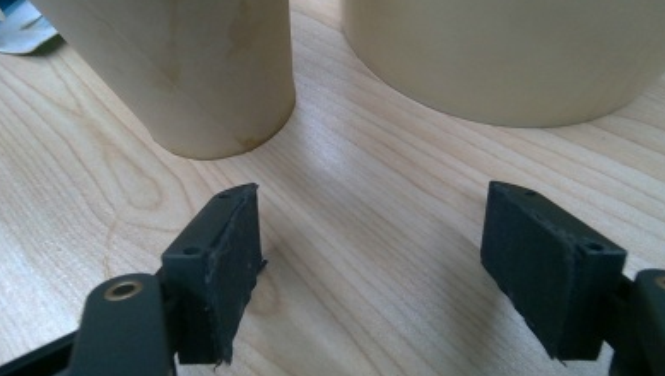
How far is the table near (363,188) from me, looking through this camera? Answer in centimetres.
The depth is 11.8 centimetres.
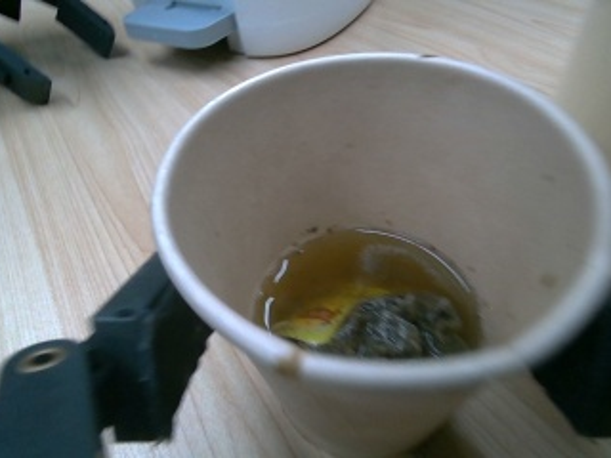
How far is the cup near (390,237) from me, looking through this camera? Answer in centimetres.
The depth is 10.2 centimetres.
